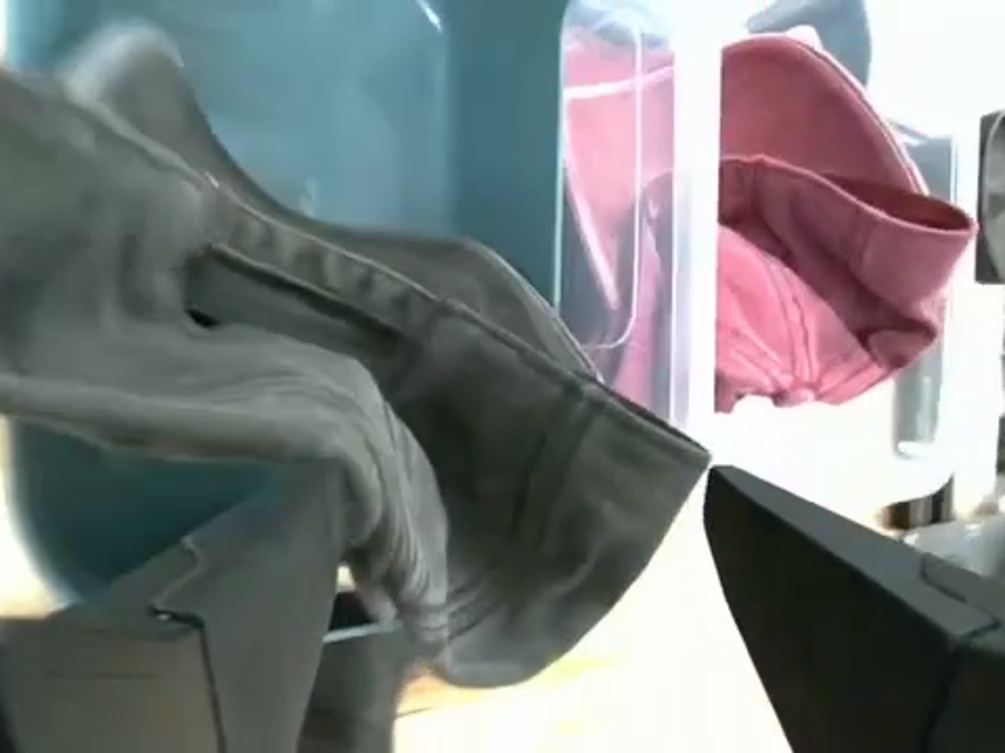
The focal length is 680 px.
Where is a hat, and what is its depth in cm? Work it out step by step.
Position in the image: (840, 243)
Opposite edges: (843, 399), (847, 73)
Apparent size = √((847 − 843)² + (399 − 73)²) = 326 px
Actual size ≈ 15.6 cm
Distance from the camera = focal length × actual size / apparent size = 680 × 15.6 / 326 = 32.5 cm
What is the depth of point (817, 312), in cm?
30.6
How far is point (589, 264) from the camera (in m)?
0.264
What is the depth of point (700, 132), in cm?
21.5
